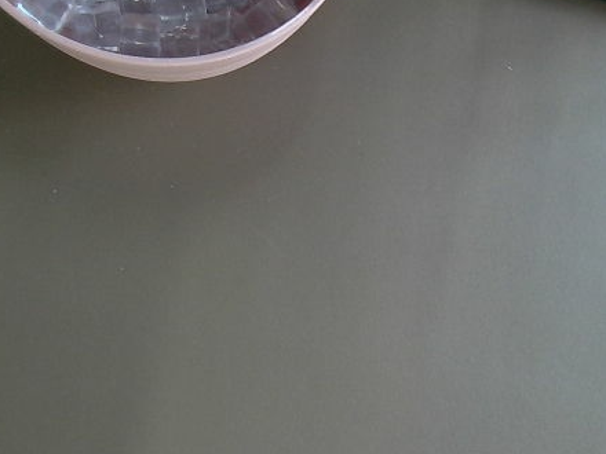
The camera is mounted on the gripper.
depth from camera for the spot at (117, 46)
Answer:
0.317 m
depth from camera for the spot at (404, 286)
Answer:
0.374 m
depth from camera for the spot at (229, 435)
Answer:
0.349 m
depth from camera for the spot at (522, 410)
Answer:
0.373 m
depth from camera for the spot at (595, 59)
Answer:
0.412 m
depth from camera for the spot at (109, 103)
Answer:
0.367 m
Is the spot at (178, 442) more distant from the camera than 0.44 m?
Answer:
No
